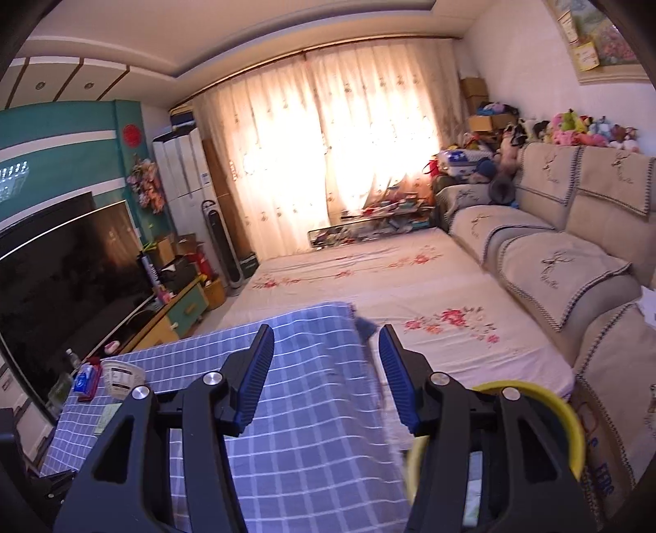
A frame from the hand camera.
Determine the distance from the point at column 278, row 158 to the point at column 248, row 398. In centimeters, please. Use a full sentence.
Between the point at column 278, row 158 and the point at column 248, row 398, the distance is 277.9cm.
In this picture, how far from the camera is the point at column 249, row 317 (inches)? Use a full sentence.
The point at column 249, row 317 appears at a camera distance of 62.4in.
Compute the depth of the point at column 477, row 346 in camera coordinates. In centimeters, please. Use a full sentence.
The distance from the camera to the point at column 477, row 346 is 87.2cm.
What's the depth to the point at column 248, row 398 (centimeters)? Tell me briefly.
The point at column 248, row 398 sits 7.5cm from the camera.
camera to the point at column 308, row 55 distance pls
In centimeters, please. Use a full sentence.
The point at column 308, row 55 is at a depth of 198.7cm.
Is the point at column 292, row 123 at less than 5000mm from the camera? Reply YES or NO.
YES
